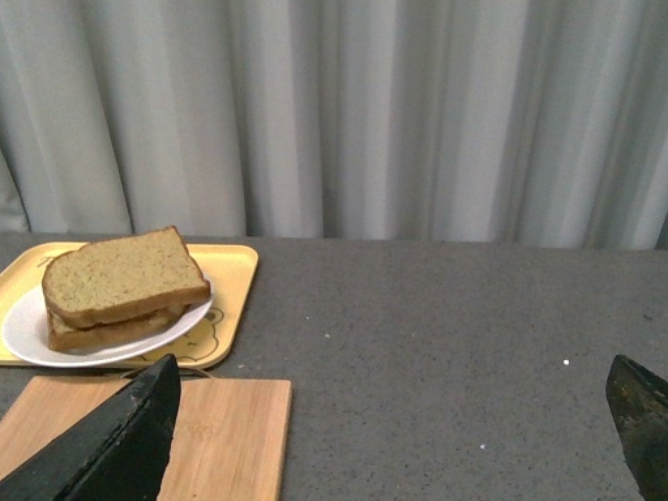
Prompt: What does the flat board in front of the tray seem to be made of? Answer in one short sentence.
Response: It seems to be made of wood.

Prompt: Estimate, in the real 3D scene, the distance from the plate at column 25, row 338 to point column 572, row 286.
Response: Around 23.9 inches.

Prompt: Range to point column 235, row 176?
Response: Around 28.2 inches.

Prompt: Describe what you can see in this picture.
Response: Two slices of bread sit on a white plate on a yellow tray, behind a cutting board on a dark grey speckled surface, with a pale curtain in the background and dark gripper fingers at the edges.

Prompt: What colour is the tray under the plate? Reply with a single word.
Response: Yellow

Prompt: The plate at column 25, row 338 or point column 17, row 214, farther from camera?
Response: Point column 17, row 214.

